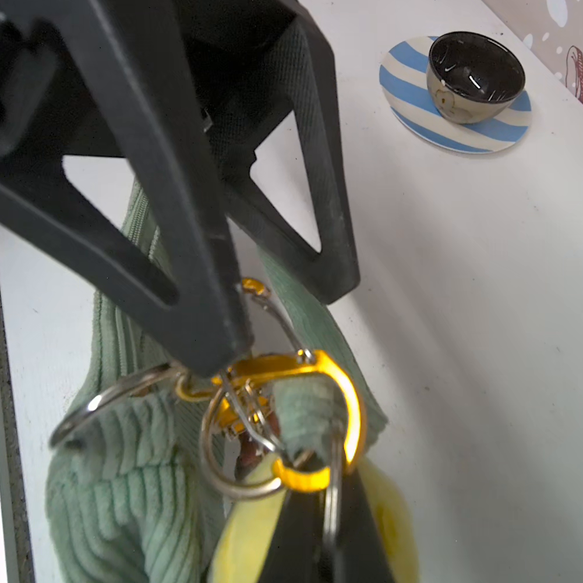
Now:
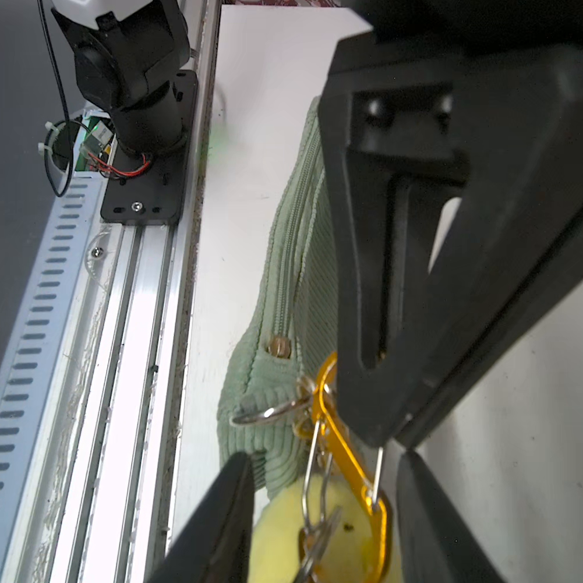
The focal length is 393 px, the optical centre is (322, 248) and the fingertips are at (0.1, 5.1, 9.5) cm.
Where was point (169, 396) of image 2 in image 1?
[5, 481]
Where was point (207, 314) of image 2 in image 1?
[31, 376]
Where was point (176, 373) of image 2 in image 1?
[10, 453]
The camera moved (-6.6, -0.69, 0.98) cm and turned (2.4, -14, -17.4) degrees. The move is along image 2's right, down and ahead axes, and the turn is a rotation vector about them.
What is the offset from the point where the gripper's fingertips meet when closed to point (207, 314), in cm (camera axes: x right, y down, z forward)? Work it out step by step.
Match in image 1: (31, 376)
Lens distortion: small
Corrected for the turn = (31, 376) rotated by (-2.4, 14, 17.4) degrees = (134, 307)
Shift in x = 134 - 207 = -73 px
Pixels from centre = 134 - 322 = -188 px
Depth = (focal length × move right - pixels from centre × move ahead) / shift = (393 × (-6.6) - (-188) × 0.98) / (-73) = (-2593.8 - (-184.24)) / (-73) = -2409.56 / (-73) = 33.0 cm
Right of the camera ≈ -9.6 cm
Down from the camera ≈ 5.1 cm
Offset = (right, down, depth) - fingertips = (-9.6, 5.1, 33.0) - (0.1, 5.1, 9.5) = (-9.7, 0.0, 23.5) cm
Between the fingers? no
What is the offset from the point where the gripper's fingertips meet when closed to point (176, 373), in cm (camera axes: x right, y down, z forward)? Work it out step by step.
Match in image 1: (10, 453)
Lens distortion: small
Corrected for the turn = (10, 453) rotated by (-2.4, 14, 17.4) degrees = (99, 364)
Shift in x = 99 - 176 = -77 px
Pixels from centre = 99 - 322 = -223 px
Depth = (focal length × move right - pixels from centre × move ahead) / shift = (393 × (-6.6) - (-223) × 0.98) / (-77) = (-2593.8 - (-218.54)) / (-77) = -2375.26 / (-77) = 30.8 cm
Right of the camera ≈ -11.4 cm
Down from the camera ≈ 9.2 cm
Offset = (right, down, depth) - fingertips = (-11.4, 9.2, 30.8) - (0.1, 5.1, 9.5) = (-11.5, 4.1, 21.3) cm
Between the fingers? no
